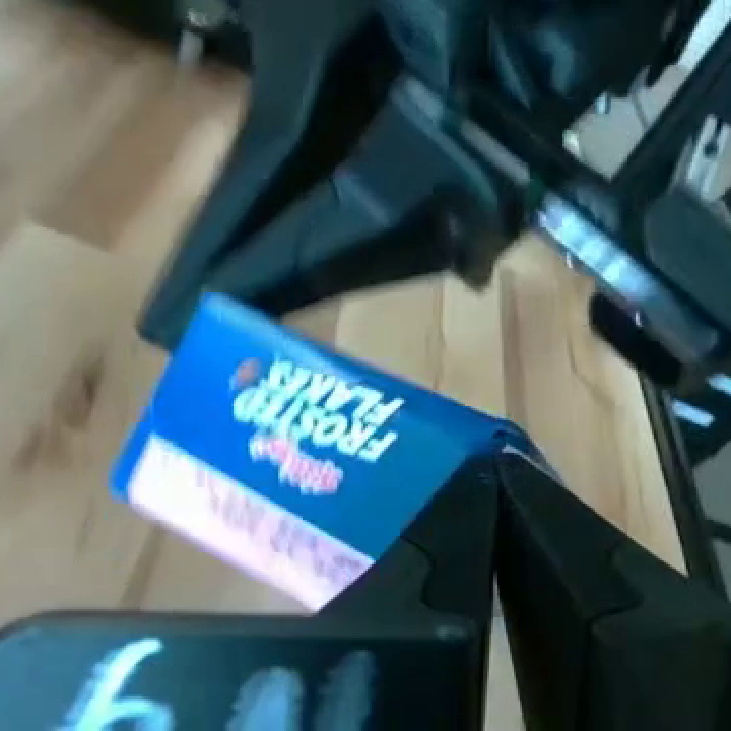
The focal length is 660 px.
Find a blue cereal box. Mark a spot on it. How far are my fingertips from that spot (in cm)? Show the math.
Where the fingertips would meet: at (497, 486), depth ≈ 11.0 cm
Blue cereal box: at (291, 455), depth ≈ 12.1 cm
Ahead = object depth - fingertip depth = 12.1 - 11.0 = 1.1 cm
Right of the fingertips ≈ -3.7 cm
Down from the fingertips ≈ -0.4 cm
Total distance = √(ahead² + right² + down²) = √(1.1² + (-3.7)² + (-0.4)²) = 3.9 cm
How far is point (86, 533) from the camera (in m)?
0.19
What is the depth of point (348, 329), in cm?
29.9
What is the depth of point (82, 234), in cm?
26.7
